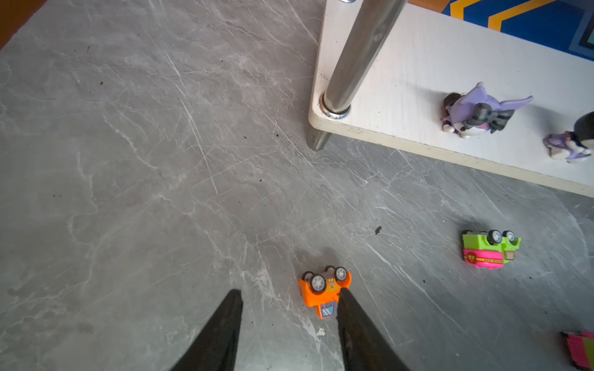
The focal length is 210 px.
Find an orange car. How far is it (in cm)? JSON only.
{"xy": [320, 286], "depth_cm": 17.4}
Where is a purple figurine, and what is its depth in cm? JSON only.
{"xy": [479, 115], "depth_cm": 16.8}
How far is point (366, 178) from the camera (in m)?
0.248
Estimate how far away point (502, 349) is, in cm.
20.8
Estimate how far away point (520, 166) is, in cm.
20.6
